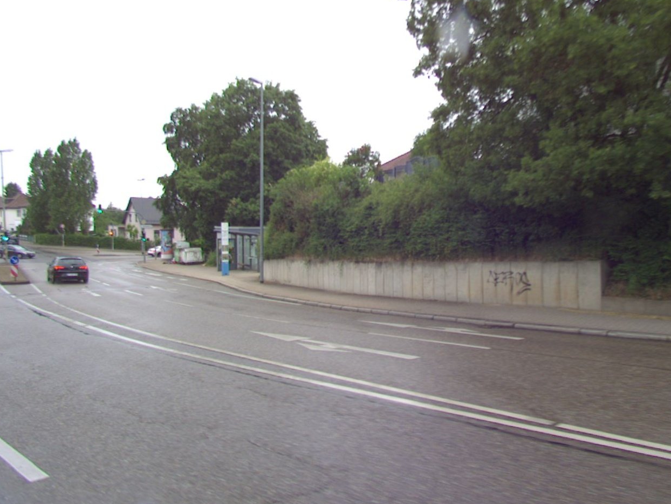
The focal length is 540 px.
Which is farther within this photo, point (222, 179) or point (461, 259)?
point (222, 179)

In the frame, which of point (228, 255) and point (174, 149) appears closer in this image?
point (228, 255)

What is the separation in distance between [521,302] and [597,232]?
2.68 meters

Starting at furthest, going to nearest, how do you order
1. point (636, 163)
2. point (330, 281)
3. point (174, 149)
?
point (174, 149), point (330, 281), point (636, 163)

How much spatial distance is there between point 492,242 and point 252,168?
119 ft

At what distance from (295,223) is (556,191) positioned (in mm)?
15419

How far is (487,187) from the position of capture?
14.2m

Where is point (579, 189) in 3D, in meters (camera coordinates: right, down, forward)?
(6.20, -1.54, 13.27)

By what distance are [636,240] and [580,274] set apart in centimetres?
154

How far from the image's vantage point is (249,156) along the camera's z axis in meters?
48.6

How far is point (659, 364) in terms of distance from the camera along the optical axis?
12.0 metres

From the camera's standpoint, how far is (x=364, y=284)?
20254mm

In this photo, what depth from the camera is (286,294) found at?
23007mm

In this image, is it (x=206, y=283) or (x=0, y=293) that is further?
(x=206, y=283)

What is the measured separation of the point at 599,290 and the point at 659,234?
6.71 ft

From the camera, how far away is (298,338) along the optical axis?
10717 millimetres

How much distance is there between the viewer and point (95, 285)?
102ft

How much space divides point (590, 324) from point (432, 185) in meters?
7.13

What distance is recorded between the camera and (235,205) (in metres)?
47.6

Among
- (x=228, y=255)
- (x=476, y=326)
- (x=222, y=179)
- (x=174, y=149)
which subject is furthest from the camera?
(x=174, y=149)

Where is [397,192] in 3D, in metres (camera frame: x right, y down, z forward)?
(2.38, -2.22, 20.53)

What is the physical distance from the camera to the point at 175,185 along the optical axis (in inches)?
2374

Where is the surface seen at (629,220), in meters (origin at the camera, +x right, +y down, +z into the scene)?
(7.41, -0.78, 13.10)
